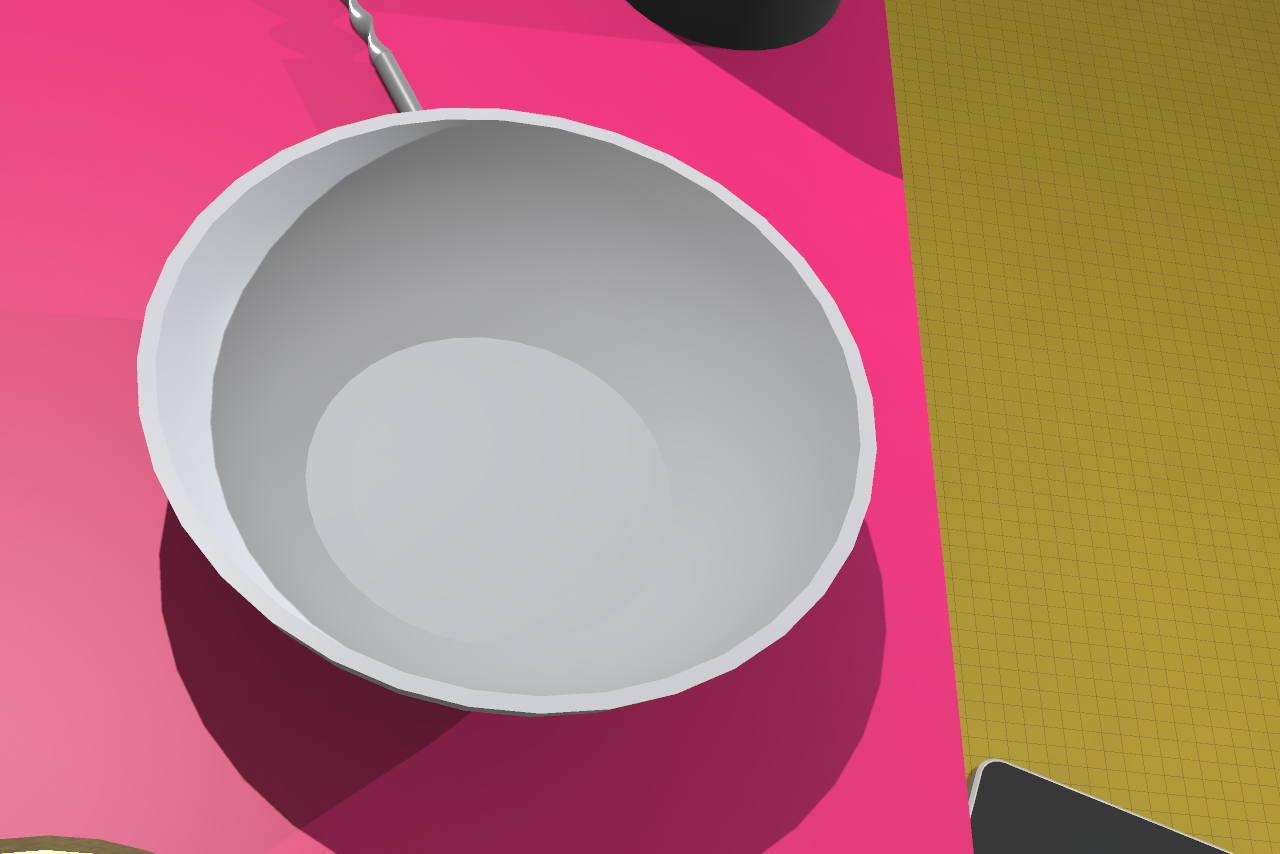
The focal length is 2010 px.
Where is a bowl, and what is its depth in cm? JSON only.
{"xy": [506, 411], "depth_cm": 38.4}
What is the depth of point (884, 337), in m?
0.42
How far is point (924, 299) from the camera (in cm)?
96.9
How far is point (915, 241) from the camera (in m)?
0.99
